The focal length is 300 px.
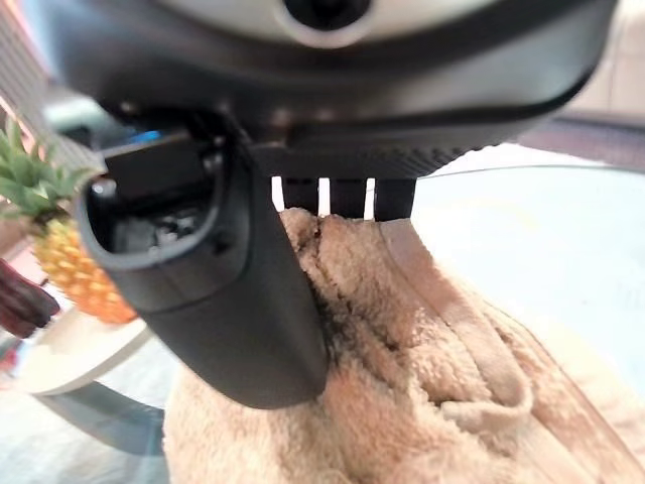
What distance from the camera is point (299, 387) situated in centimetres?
9.0

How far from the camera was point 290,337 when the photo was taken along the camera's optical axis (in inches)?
3.13

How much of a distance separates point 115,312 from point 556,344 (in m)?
0.35

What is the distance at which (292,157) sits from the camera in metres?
0.06

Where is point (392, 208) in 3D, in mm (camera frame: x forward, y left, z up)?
(111, -26, 16)

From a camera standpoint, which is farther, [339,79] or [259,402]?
[259,402]

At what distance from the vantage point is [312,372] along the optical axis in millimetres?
90

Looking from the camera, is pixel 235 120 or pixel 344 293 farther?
pixel 344 293

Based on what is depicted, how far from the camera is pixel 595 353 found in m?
0.10

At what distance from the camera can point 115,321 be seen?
310 millimetres

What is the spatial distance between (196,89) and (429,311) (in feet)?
0.28

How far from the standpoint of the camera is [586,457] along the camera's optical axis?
86mm

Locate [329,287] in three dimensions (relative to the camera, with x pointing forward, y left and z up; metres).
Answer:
(0.098, -0.002, -0.012)

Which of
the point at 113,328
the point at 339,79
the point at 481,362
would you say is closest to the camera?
the point at 339,79

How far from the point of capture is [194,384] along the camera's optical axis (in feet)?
0.35

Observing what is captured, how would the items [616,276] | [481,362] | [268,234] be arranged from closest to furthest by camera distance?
[268,234]
[481,362]
[616,276]

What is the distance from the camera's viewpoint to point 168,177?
5.4 cm

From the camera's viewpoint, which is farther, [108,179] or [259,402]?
[259,402]

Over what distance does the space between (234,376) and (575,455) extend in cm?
10.2

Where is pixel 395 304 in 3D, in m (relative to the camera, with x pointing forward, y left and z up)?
(0.097, -0.024, -0.017)

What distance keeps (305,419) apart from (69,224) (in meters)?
0.29

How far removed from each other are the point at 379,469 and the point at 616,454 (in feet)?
0.22

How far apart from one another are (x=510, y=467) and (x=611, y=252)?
19.4cm
